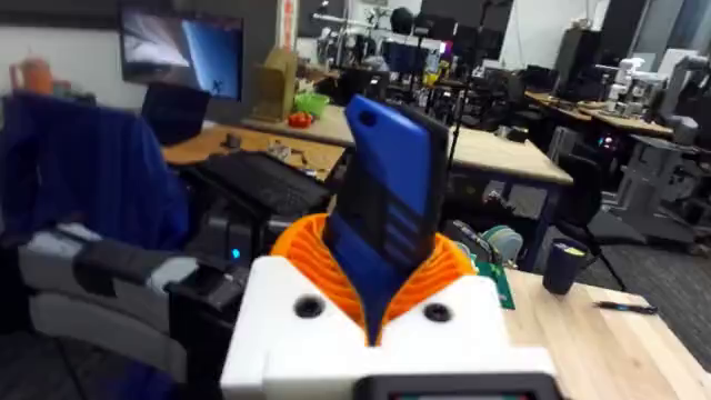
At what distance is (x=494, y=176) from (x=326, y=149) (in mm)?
875

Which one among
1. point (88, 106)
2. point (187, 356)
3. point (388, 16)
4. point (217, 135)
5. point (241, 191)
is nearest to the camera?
point (187, 356)

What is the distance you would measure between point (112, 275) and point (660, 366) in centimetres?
85.7

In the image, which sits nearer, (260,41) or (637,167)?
(260,41)

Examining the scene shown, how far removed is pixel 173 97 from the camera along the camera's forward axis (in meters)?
1.76

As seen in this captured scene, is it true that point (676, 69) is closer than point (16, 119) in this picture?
No

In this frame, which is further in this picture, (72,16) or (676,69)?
(676,69)

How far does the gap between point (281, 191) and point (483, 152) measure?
1534 mm

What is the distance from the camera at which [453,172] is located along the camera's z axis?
6.970 ft

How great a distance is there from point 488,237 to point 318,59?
4399mm

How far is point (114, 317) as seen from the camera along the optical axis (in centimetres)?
42.5

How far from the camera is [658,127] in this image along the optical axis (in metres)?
3.55

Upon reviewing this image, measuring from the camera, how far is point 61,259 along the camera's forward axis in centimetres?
41.9

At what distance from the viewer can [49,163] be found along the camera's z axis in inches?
54.02

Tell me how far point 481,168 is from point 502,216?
1.471 feet

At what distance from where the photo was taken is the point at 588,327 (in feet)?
2.56

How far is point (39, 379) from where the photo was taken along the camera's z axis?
1419 mm

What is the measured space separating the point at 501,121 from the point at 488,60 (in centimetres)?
120.4

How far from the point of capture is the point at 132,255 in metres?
0.42

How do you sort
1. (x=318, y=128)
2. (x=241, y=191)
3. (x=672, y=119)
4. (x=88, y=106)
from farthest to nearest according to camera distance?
(x=672, y=119), (x=318, y=128), (x=88, y=106), (x=241, y=191)

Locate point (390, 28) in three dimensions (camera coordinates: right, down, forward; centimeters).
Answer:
(38.1, -210.2, 513.5)

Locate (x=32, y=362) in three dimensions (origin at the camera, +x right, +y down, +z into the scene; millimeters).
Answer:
(-1187, 611, 1472)

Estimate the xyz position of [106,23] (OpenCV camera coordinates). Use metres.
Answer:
(-1.392, -0.936, 2.222)
